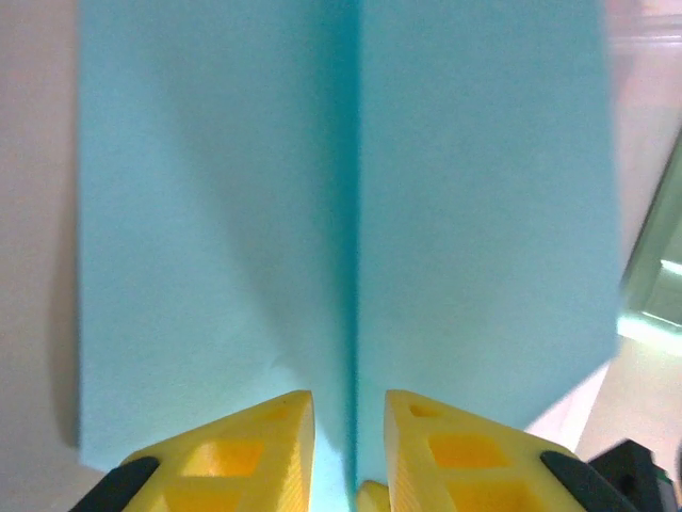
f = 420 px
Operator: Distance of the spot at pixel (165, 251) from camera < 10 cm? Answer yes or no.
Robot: Yes.
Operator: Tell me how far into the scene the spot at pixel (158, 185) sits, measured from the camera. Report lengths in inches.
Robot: 2.8 in.
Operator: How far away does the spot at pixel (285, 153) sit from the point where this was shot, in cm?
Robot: 9.1 cm.
